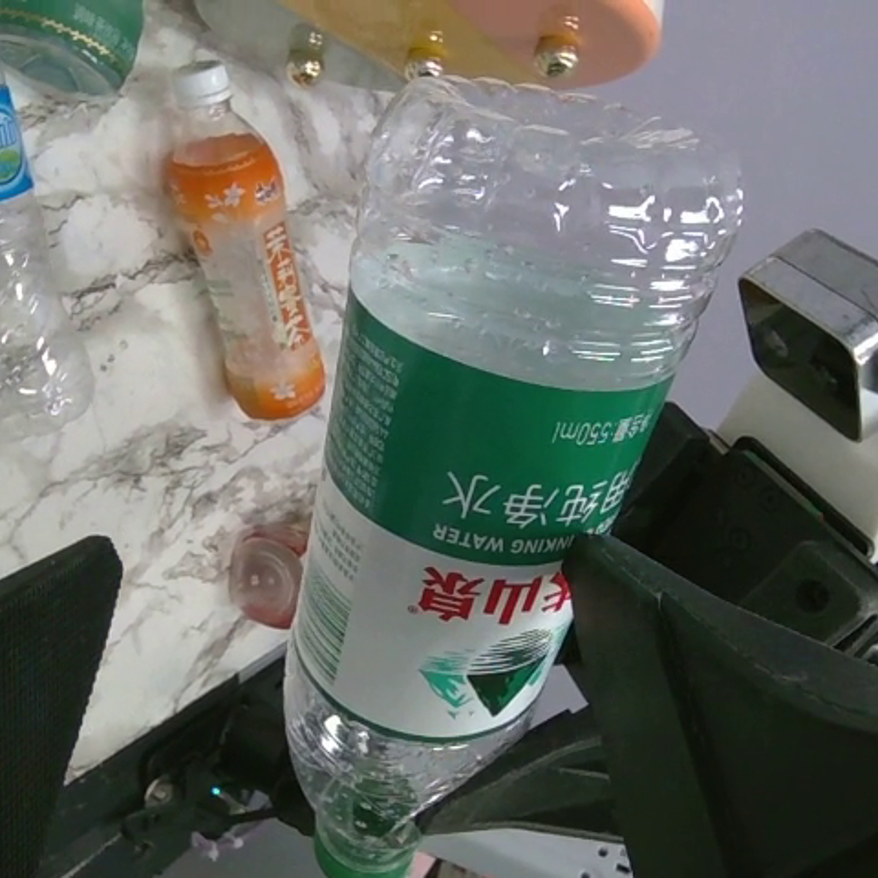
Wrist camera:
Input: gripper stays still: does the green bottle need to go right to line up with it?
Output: Yes.
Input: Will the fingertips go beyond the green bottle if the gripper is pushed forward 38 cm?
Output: Yes.
